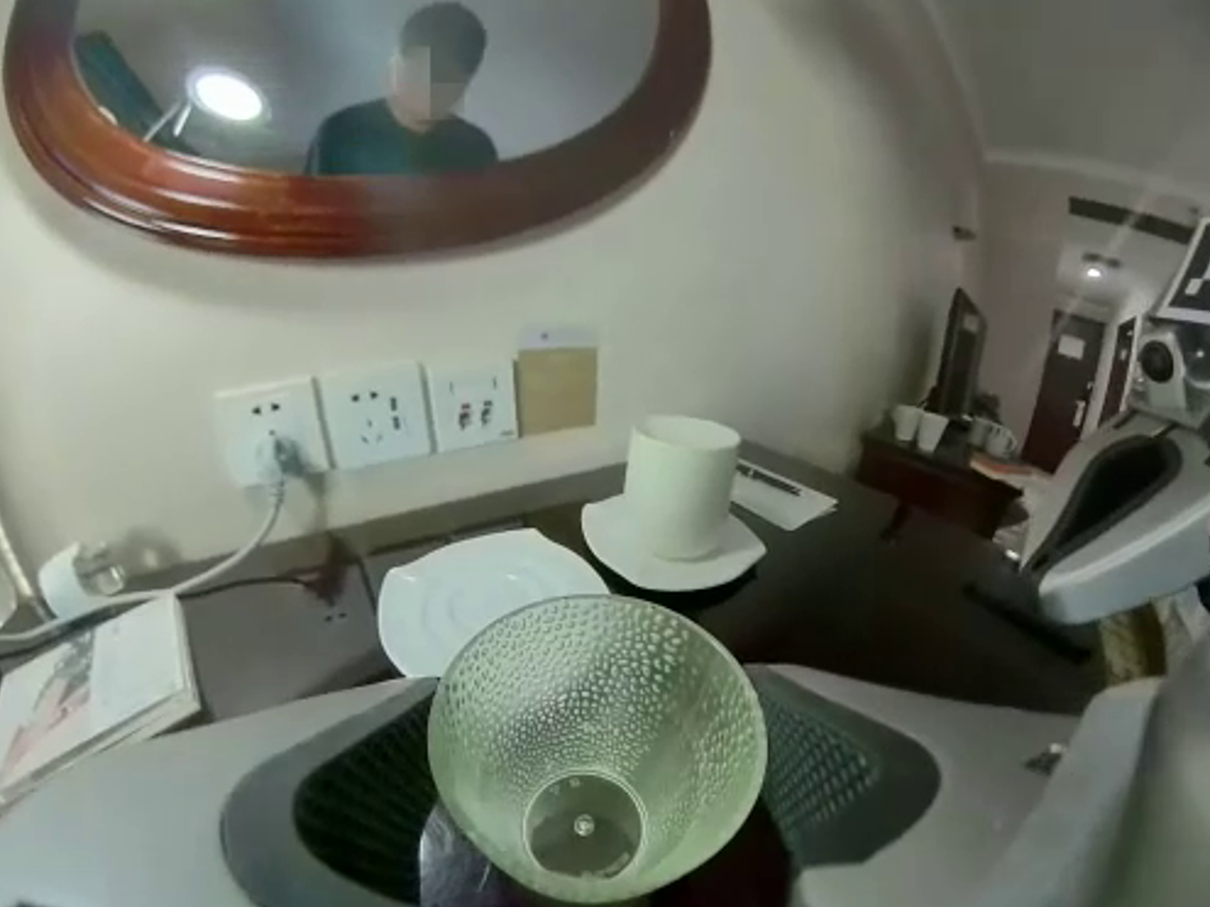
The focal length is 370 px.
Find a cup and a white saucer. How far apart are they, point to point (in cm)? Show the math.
Cup: pixel (680, 458), depth ~ 24.0 cm
White saucer: pixel (441, 600), depth ~ 22.7 cm
Difference in the image plane ~ 18.3 cm
Depth difference = 24.0 - 22.7 = 1.3 cm
Straight-line distance = sqrt(difference in the image plane**2 + depth difference**2) = sqrt(18.3**2 + 1.3**2) = 18.3 cm
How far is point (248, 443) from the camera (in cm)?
25.2
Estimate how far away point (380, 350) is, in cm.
29.6
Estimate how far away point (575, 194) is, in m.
0.311
